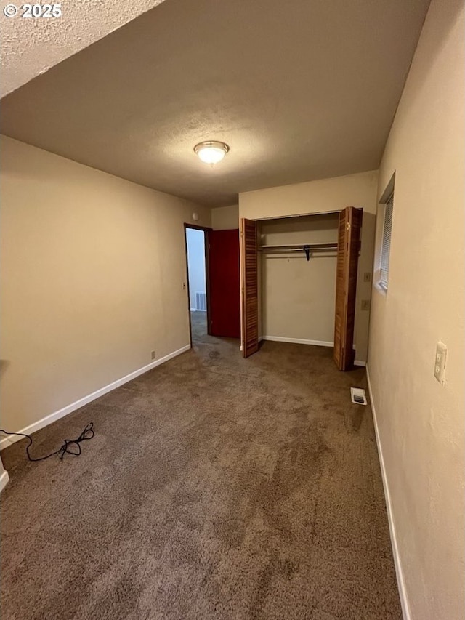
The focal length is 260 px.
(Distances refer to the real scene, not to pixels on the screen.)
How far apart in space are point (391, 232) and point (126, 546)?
8.21 ft

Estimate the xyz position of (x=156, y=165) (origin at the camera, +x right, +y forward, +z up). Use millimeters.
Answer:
(-793, 2729, 1509)

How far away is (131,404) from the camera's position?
274 cm

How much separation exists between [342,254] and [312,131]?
1619 millimetres

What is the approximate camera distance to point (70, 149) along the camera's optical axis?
7.57 feet

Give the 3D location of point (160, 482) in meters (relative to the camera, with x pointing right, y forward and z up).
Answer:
(-0.48, 1.74, -1.15)

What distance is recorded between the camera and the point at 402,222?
4.86 ft

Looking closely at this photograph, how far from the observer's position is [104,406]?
2707mm

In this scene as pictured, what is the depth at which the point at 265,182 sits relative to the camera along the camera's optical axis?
345 centimetres

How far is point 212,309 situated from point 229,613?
4.33m

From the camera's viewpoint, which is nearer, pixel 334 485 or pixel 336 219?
pixel 334 485

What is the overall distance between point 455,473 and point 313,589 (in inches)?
38.0

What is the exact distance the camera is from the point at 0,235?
204cm

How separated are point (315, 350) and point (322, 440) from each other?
2.18 metres

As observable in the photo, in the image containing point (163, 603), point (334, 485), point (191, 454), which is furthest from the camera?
point (191, 454)

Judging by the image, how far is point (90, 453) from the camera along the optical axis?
2.03 meters

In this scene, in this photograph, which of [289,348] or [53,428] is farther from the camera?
[289,348]

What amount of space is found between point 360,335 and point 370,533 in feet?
8.21

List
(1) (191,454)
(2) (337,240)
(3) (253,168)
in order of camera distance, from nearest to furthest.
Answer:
(1) (191,454) < (3) (253,168) < (2) (337,240)

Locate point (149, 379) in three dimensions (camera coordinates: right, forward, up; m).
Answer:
(-1.06, 3.33, -0.88)

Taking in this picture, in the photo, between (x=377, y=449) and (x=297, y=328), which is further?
(x=297, y=328)

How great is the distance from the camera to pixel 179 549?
51.9 inches

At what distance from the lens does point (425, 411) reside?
0.94 meters
